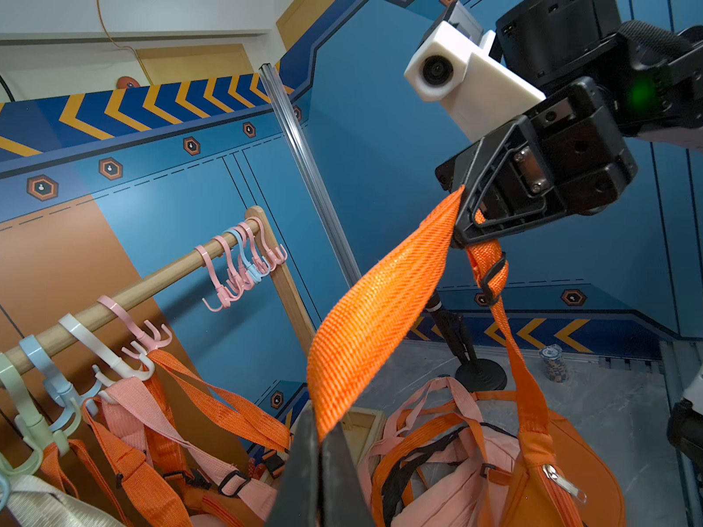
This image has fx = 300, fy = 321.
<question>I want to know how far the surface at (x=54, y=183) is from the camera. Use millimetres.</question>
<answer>496 millimeters</answer>
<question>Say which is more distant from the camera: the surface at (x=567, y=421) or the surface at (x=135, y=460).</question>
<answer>the surface at (x=567, y=421)</answer>
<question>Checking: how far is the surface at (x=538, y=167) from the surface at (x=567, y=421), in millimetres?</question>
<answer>602 millimeters</answer>
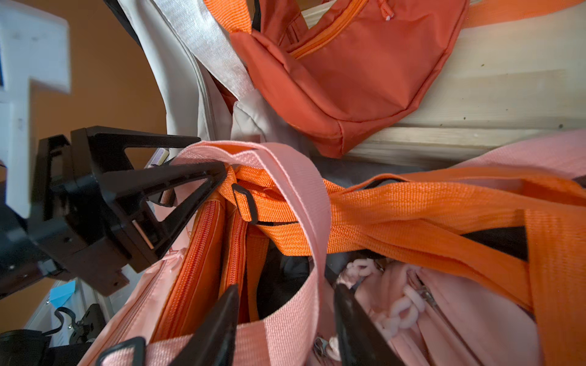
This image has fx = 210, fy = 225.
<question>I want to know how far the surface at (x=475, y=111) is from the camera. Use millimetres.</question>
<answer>218 millimeters</answer>
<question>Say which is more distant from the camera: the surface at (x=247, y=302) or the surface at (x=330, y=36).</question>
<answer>the surface at (x=330, y=36)</answer>
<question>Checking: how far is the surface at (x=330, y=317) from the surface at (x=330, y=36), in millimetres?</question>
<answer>278 millimeters</answer>
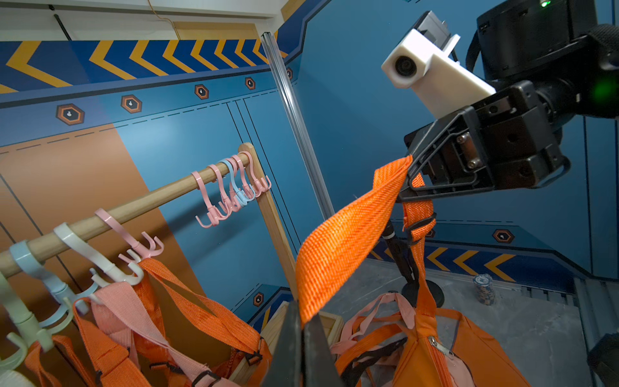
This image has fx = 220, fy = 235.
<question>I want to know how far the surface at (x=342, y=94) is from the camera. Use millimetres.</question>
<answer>768 millimeters</answer>
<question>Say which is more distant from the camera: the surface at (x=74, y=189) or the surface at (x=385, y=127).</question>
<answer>the surface at (x=385, y=127)</answer>
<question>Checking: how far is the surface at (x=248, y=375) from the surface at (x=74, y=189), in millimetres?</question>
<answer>607 millimeters</answer>
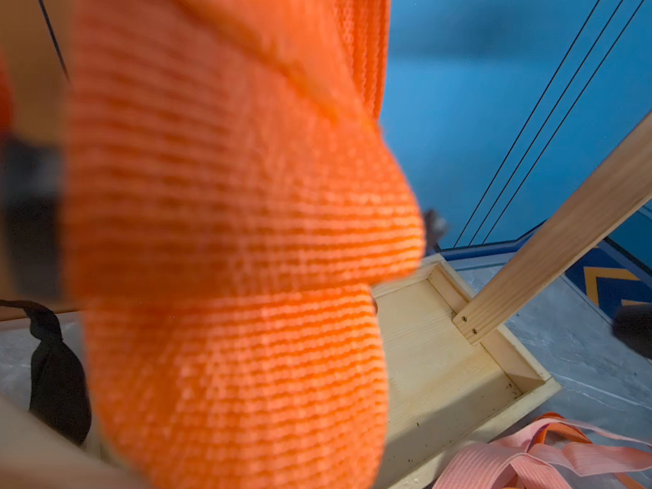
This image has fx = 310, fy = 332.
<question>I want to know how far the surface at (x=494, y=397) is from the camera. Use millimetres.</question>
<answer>470 millimeters</answer>
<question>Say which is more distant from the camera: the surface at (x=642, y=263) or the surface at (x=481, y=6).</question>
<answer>the surface at (x=642, y=263)</answer>
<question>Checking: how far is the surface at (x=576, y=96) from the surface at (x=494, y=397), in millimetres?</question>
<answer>433 millimeters</answer>
